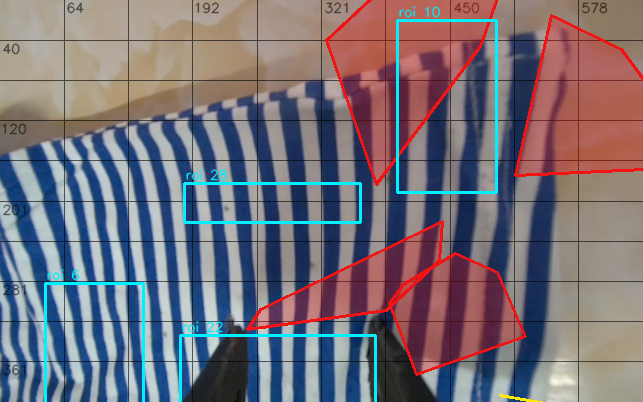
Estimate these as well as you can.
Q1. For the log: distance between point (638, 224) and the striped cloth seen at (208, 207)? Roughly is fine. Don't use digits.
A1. one hundred ten millimetres

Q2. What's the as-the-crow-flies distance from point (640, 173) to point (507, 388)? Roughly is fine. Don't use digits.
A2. sixty millimetres

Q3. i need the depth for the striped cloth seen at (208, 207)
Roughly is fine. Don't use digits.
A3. ninety-nine millimetres

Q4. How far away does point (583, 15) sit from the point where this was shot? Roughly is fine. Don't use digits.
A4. sixty-seven millimetres

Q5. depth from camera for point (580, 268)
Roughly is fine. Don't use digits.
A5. eighty-two millimetres

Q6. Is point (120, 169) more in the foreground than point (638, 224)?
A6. no

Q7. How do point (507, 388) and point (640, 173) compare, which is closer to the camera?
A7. point (640, 173)

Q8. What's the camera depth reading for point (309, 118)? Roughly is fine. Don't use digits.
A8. eighty-four millimetres

